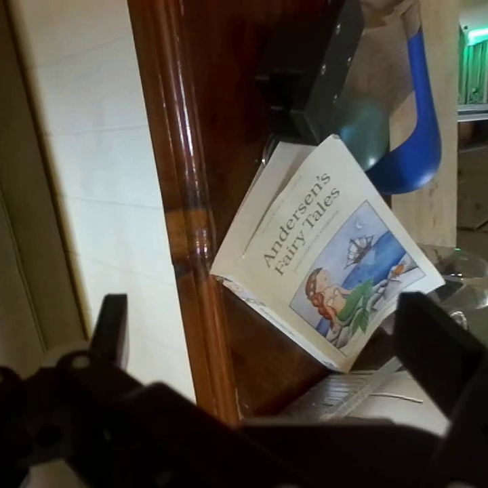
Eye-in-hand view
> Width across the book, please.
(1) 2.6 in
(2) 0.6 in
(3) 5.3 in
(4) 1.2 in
(3) 5.3 in
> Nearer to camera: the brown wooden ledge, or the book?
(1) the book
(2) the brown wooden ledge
(2) the brown wooden ledge
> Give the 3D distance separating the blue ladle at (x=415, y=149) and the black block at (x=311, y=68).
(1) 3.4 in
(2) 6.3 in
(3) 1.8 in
(2) 6.3 in
